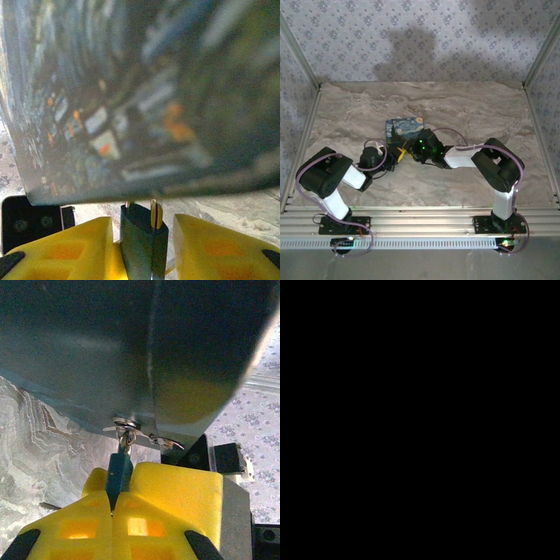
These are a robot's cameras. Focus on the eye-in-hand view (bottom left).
jaw tips to the key at (118, 473) forward along the approach axis: 8 millimetres.
the key at (118, 473) lateral offset from jaws: Right: 3 millimetres.
fingertip-to-painted box at (94, 350) distance: 66 millimetres.
Camera frame vertical offset sign from the gripper's centerline for the key at (118, 473): Up.
